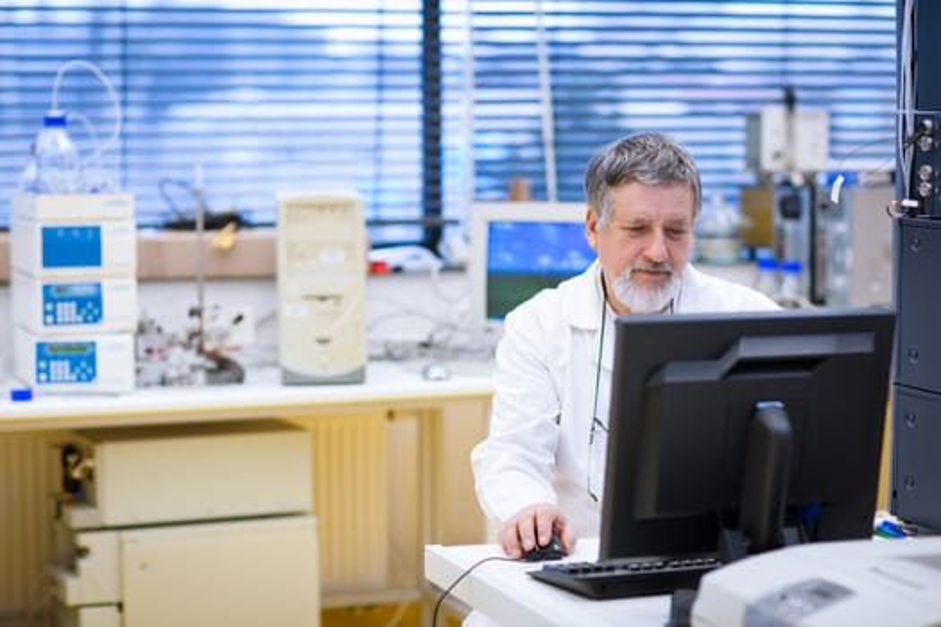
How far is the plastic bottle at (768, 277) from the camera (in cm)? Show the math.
Opposite edges: (771, 256), (770, 297)
True size ≈ 11.7 cm
Apparent size = √((771 − 770)² + (297 − 256)²) = 41 px
Focal length ≈ 1550 px
Distance = focal length × true size ÷ apparent size = 1550 × 11.7 ÷ 41 = 442.3 cm
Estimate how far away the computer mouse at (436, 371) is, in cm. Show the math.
Opposite edges: (421, 372), (450, 372)
True size ≈ 7.0 cm
Apparent size = 450 − 421 = 29 px
Distance = focal length × true size ÷ apparent size = 1550 × 7.0 ÷ 29 = 374.1 cm
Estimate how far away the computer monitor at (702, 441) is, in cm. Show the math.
Opposite edges: (607, 438), (882, 436)
True size ≈ 30.8 cm
Apparent size = √((882 − 607)² + (438 − 436)²) = 275 px
Distance = focal length × true size ÷ apparent size = 1550 × 30.8 ÷ 275 = 173.6 cm
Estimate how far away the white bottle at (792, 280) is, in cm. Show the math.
Opposite edges: (795, 259), (795, 305)
True size ≈ 12.9 cm
Apparent size = 305 − 259 = 46 px
Distance = focal length × true size ÷ apparent size = 1550 × 12.9 ÷ 46 = 434.7 cm
